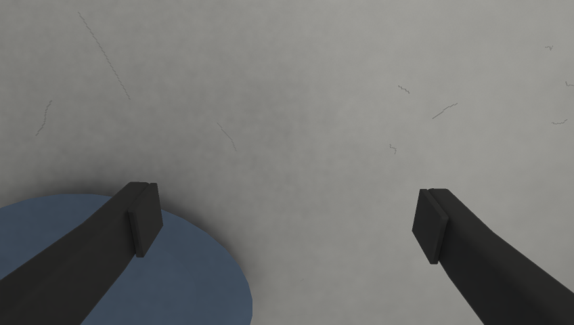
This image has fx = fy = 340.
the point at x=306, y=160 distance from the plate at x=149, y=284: 166 mm.
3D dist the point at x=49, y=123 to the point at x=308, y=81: 164 mm.
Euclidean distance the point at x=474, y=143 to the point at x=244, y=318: 226 mm.
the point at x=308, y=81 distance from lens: 214 mm.
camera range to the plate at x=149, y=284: 279 mm.
